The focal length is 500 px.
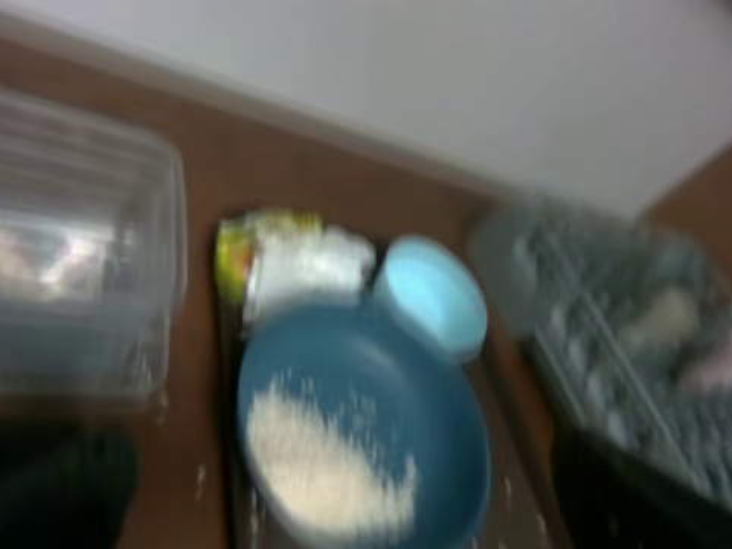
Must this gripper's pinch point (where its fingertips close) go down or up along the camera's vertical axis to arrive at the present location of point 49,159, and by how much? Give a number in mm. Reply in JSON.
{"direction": "up", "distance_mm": 108}

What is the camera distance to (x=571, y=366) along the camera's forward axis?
525mm

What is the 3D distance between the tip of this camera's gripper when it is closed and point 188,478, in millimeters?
254

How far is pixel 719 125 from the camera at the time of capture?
906 mm

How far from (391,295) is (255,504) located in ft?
0.663

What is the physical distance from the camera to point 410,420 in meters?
0.417

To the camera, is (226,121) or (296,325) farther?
(226,121)

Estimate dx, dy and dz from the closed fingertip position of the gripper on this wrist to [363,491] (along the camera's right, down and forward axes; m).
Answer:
(0.003, 0.122, 0.258)

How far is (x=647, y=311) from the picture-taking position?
2.131ft

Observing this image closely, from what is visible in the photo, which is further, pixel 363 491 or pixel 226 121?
pixel 226 121

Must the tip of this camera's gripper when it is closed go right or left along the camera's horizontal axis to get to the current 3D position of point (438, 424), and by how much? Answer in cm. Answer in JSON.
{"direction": "right", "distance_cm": 6.5}

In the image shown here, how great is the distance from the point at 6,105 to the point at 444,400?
0.371m

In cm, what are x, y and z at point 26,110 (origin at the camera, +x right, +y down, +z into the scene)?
(-20.2, -9.8, 28.4)

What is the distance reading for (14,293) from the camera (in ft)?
0.998

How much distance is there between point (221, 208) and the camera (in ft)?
1.505

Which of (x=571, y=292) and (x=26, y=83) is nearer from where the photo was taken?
(x=26, y=83)

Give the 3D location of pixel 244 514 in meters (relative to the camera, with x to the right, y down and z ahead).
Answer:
(-0.076, 0.151, 0.306)

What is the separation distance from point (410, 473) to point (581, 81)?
0.624 metres

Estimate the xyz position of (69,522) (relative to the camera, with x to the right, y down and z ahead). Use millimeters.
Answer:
(-44, 37, 71)

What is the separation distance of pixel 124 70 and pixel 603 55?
624 mm

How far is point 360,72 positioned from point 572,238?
374 millimetres

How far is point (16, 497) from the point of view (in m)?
0.060

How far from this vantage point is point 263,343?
0.346 metres

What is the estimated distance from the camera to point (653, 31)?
0.690 meters

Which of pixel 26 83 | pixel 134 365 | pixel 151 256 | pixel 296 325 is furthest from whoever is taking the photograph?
pixel 26 83

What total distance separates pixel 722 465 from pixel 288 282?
1.927 ft

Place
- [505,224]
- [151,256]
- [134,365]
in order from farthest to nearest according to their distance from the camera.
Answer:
[505,224]
[134,365]
[151,256]
